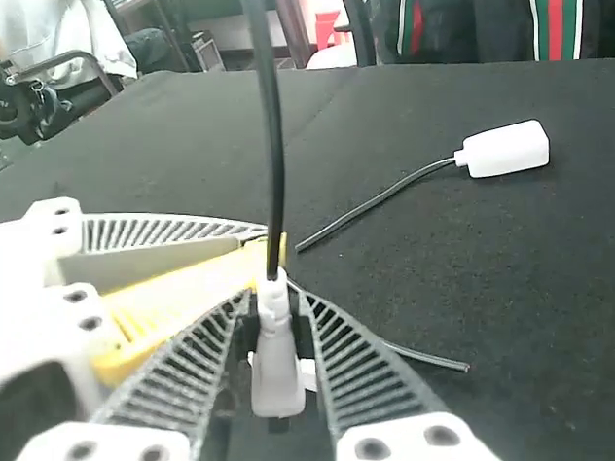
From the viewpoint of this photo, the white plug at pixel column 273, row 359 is 117 mm away.
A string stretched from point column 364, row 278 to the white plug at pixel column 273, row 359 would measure 174 mm.
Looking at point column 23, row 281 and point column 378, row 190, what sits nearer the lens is point column 23, row 281.
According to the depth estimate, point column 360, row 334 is 102 mm from the camera.
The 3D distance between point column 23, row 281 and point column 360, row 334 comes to 87 mm.
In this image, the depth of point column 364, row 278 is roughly 285 mm.
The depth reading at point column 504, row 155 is 300 mm.
